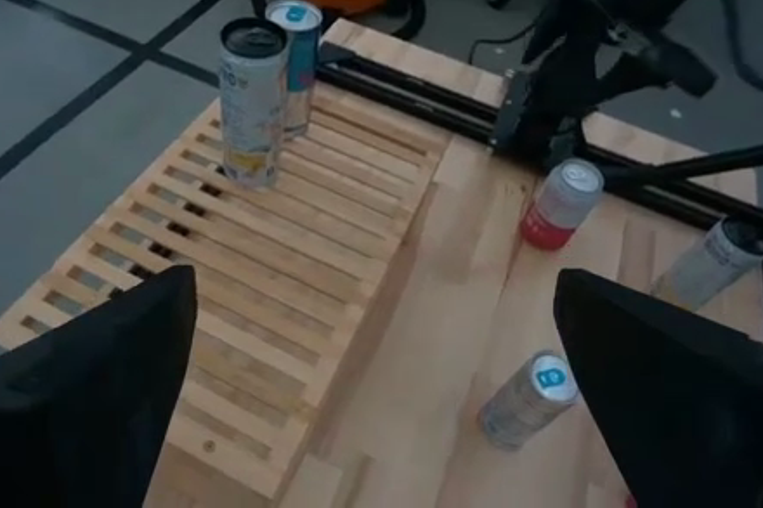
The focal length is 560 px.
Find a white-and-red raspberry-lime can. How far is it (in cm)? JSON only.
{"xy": [571, 188], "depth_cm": 67.7}
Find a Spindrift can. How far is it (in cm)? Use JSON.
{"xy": [536, 394], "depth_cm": 49.7}
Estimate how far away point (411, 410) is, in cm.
60.2
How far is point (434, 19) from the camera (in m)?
2.634
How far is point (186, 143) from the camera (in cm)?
57.8
